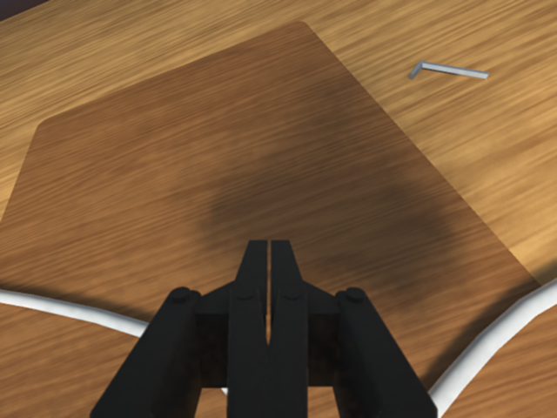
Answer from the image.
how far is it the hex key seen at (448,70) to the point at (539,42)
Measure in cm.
6.5
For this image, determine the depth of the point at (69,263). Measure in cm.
16.8
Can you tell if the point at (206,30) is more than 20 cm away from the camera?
Yes.
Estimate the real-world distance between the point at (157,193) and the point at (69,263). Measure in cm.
6.8
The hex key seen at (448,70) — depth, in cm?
18.3
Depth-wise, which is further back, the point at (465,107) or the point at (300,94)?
point at (300,94)
